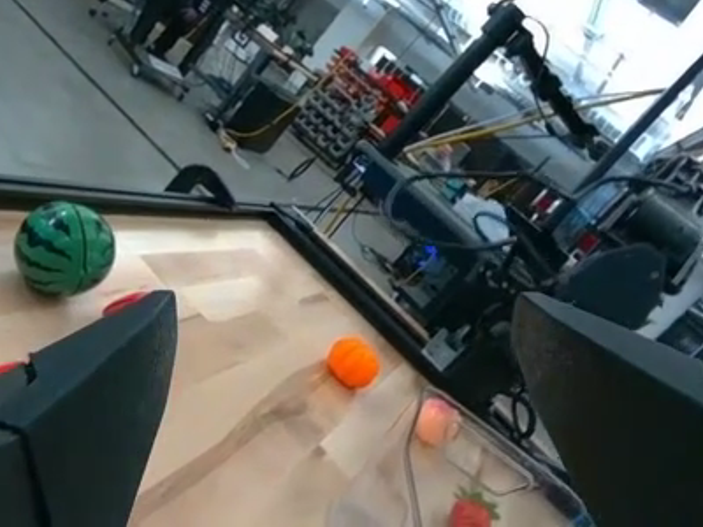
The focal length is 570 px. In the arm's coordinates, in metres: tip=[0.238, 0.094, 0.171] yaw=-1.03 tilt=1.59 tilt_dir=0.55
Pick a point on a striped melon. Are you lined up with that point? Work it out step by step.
Striped melon: pixel (65, 248)
Spot straight below the gripper: below the image
Error right in the image ≈ -0.072 m
Error up in the image ≈ 0.220 m
Image right, in the arm's axes = (cos(yaw), sin(yaw)) = (cos(-1.03), sin(-1.03)) = (0.515, -0.857)
Image up, in the arm's axes = (-sin(yaw), cos(yaw)) = (0.857, 0.515)
Move = error right × image right + error up × image up = -0.072 × (0.515, -0.857) + 0.220 × (0.857, 0.515) = (0.151, 0.175) m
Goal = tip + move = (0.238, 0.094) + (0.151, 0.175) = (0.389, 0.269) m
Distance to move = √(0.151² + 0.175²) = 0.231 m
Lined up (within 0.02 m)? 0.231 ≥ 0.02, so no
